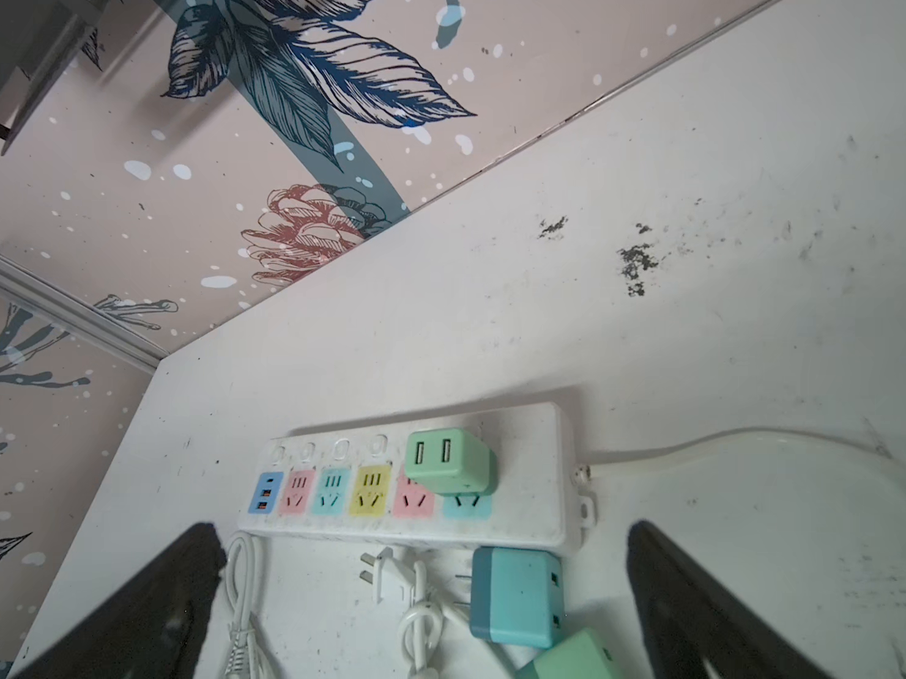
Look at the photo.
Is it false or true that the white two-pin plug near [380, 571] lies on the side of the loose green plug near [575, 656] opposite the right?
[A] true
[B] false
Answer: [A] true
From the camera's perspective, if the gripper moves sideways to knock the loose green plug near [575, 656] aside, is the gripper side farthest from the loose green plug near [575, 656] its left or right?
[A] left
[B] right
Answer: [A] left
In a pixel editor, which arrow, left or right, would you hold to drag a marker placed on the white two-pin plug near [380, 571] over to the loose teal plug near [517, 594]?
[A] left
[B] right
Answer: [B] right
